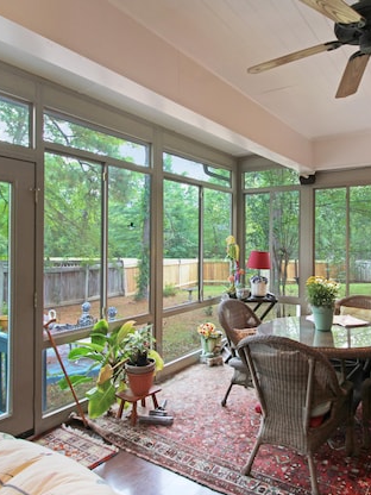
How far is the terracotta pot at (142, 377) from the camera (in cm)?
289.8
